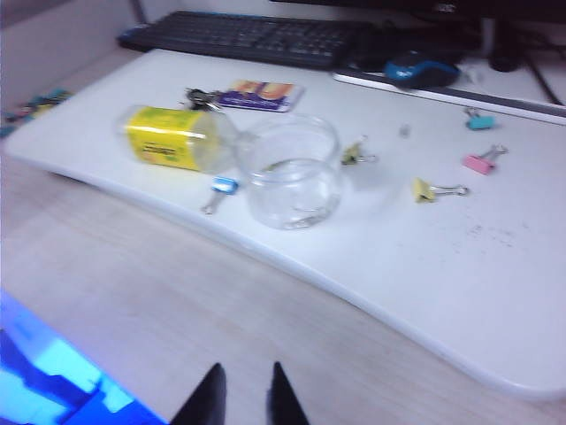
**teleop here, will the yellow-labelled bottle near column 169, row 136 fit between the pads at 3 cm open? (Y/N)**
N

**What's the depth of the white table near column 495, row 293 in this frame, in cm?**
30.5

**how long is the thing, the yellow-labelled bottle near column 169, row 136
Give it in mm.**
125

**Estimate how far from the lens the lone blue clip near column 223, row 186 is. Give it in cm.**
43.2

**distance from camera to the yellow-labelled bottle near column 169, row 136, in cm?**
43.7

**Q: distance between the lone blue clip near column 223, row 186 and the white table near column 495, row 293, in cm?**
27.4

